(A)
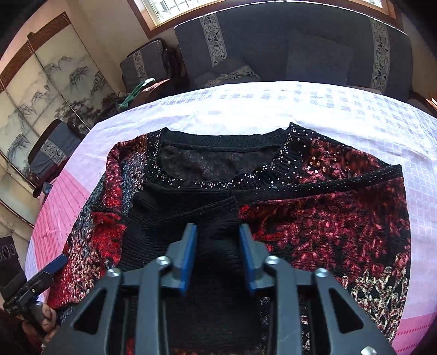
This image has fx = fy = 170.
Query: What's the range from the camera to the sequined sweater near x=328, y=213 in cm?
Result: around 11.1 centimetres
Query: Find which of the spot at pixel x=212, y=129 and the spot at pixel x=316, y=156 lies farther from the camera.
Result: the spot at pixel x=212, y=129
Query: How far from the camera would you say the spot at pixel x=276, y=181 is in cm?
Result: around 14.1 centimetres
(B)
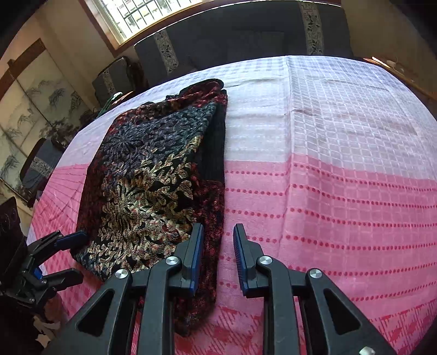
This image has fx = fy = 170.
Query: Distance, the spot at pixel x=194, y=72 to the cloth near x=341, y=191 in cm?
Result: around 44.2 centimetres
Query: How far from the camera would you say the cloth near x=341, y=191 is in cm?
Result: around 11.6 centimetres
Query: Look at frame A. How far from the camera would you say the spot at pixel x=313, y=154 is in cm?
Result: around 14.2 centimetres
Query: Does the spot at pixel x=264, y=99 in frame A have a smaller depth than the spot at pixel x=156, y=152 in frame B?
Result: nope
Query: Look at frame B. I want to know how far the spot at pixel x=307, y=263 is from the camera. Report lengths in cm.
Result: around 9.2 centimetres
